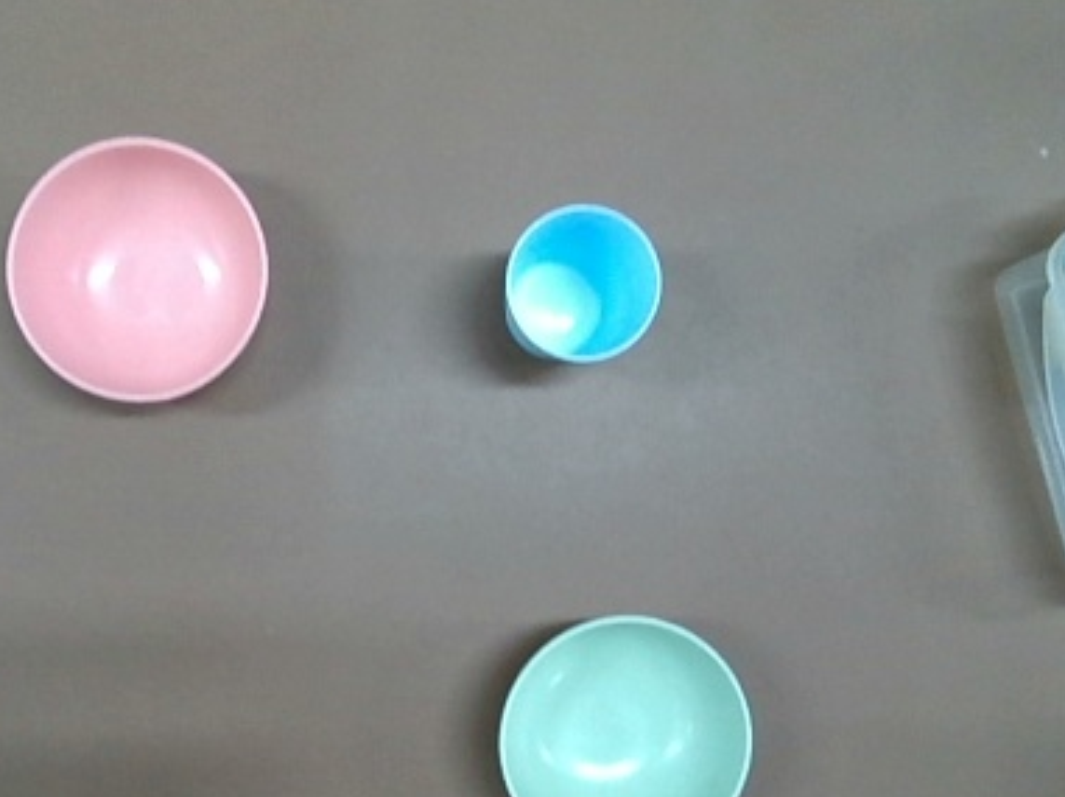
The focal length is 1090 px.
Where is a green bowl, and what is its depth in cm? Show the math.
Location: (624, 742)
Endpoints: (501, 741), (750, 741)
Size in pixels = 750 - 501 = 249 px
True size ≈ 13.4 cm
Distance = focal length * true size / size in pixels = 1090 * 13.4 / 249 = 58.7 cm
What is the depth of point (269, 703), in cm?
62.3
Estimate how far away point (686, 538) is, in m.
0.621
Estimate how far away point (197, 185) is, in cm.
57.7
